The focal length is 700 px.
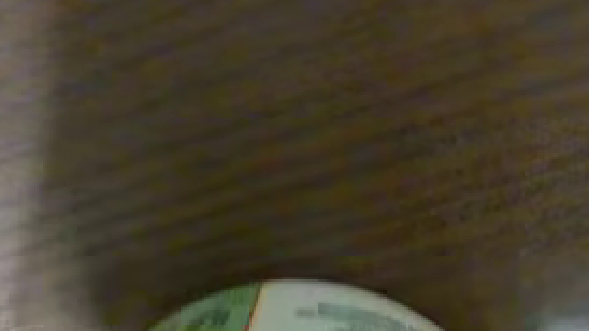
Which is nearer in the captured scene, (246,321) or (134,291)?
(246,321)

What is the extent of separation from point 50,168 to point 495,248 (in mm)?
67

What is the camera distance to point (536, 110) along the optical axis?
93 mm

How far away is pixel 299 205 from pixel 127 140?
2.7cm

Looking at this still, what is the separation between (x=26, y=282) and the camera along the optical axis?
11.5 centimetres

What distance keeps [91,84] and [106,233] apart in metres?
0.022

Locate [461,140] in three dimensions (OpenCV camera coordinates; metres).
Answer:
(0.023, -0.003, 0.096)

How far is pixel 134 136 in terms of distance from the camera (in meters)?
0.105

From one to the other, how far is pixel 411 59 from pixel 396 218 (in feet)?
0.074

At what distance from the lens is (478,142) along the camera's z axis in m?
0.095

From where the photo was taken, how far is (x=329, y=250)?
103mm

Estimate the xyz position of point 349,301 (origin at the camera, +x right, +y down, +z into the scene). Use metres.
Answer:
(0.008, 0.019, 0.097)

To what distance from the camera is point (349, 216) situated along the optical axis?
0.102 metres

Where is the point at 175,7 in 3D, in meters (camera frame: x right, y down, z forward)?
(-0.016, -0.021, 0.099)

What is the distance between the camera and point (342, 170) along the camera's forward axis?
3.94 inches

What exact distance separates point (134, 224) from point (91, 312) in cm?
1.7

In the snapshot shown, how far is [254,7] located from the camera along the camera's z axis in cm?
9.7

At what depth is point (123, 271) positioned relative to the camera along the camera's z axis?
4.37 inches
